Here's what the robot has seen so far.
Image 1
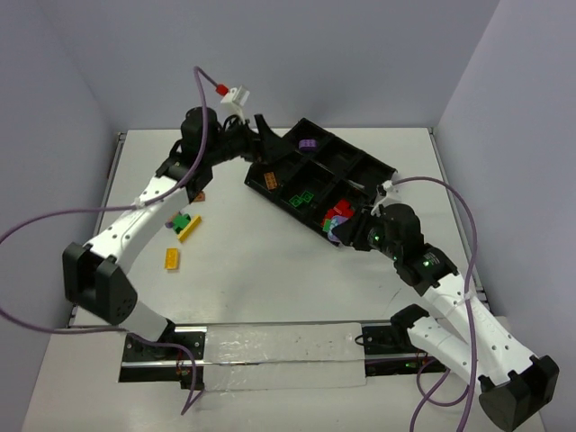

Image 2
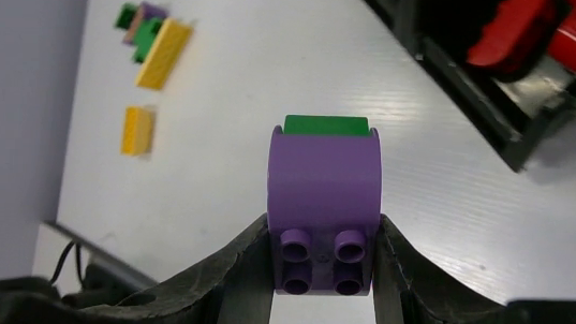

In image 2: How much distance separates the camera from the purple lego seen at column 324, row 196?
~12.0 cm
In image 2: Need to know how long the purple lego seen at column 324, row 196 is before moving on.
~5.8 cm
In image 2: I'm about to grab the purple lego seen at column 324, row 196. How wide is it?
~3.2 cm
